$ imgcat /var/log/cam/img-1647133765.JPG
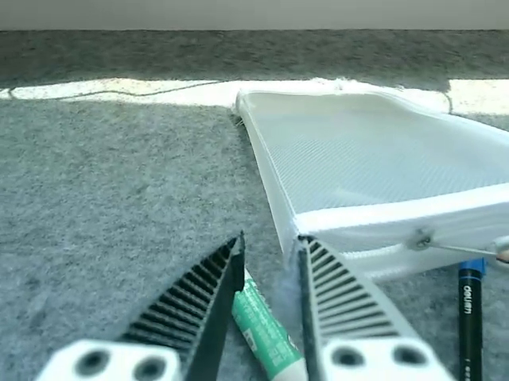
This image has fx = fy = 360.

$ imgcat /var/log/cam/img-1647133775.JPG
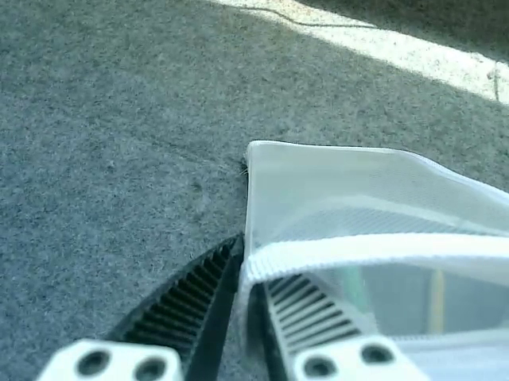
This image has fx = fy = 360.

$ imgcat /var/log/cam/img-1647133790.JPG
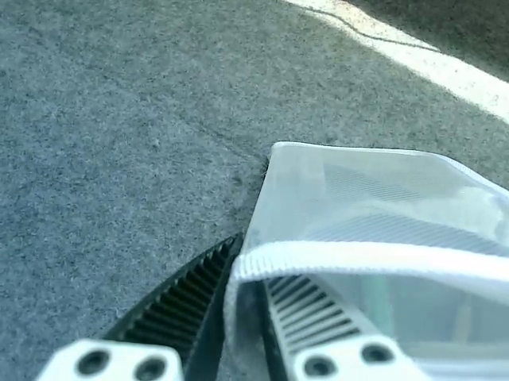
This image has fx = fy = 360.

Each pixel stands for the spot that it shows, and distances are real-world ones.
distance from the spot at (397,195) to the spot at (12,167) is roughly 11.8 inches
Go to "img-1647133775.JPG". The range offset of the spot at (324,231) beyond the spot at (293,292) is 6.1 inches.
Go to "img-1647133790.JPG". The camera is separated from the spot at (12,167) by 11.1 inches.
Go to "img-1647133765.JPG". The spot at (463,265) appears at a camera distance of 7.8 inches.
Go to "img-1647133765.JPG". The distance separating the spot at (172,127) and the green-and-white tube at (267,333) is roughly 7.7 inches.
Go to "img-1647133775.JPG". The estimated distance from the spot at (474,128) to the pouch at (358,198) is 5.2 inches.
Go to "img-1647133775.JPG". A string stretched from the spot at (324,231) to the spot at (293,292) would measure 6.3 inches.
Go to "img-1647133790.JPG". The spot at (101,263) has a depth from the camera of 10.3 inches.
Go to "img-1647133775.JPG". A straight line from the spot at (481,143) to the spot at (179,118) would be 10.1 inches long.
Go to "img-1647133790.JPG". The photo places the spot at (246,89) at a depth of 12.4 inches.
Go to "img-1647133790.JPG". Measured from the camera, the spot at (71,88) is 12.0 inches away.
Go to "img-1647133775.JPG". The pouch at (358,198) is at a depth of 10.7 inches.
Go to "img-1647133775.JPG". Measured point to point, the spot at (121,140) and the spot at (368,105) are 8.4 inches apart.
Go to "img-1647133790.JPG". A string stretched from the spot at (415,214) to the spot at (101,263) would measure 9.3 inches.
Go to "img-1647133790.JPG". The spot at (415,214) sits 10.7 inches from the camera.
